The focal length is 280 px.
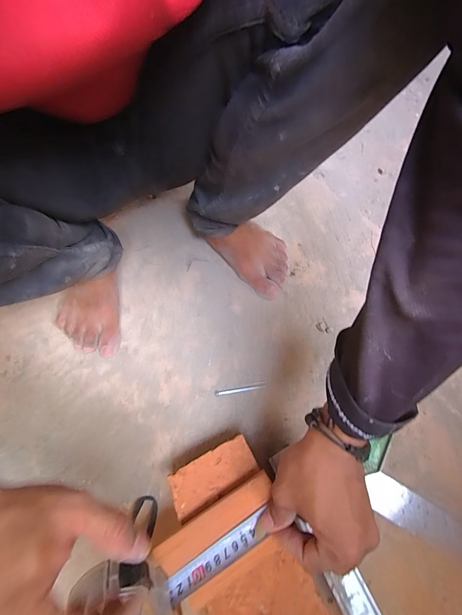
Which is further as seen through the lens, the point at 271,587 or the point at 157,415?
the point at 157,415

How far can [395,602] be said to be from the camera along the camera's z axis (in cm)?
29.9

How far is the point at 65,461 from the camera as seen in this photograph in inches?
14.29

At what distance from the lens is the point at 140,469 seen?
36.0cm

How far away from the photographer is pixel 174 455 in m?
0.36

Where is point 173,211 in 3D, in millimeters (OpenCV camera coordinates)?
(-110, -183, 535)

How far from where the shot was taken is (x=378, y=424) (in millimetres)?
200

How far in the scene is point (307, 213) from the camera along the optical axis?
51.4 cm

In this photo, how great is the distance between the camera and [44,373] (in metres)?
0.42

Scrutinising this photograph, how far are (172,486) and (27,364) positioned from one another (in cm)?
29.0

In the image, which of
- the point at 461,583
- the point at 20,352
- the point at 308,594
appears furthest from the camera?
the point at 20,352

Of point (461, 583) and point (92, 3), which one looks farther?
point (461, 583)

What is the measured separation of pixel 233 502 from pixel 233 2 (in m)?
0.39

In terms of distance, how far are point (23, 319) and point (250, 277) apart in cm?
36.9

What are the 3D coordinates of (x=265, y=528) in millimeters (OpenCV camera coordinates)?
(32, 208, 265)

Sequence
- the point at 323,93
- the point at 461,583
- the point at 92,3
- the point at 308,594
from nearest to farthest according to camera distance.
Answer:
the point at 92,3 → the point at 323,93 → the point at 308,594 → the point at 461,583

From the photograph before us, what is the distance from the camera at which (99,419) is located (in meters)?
0.39

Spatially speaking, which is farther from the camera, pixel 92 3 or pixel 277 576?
pixel 277 576

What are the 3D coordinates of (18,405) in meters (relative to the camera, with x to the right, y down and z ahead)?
(-0.299, 0.138, 0.397)

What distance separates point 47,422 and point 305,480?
0.35m

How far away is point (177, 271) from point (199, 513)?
34.1 centimetres

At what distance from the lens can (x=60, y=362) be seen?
423 mm

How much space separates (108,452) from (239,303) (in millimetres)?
275
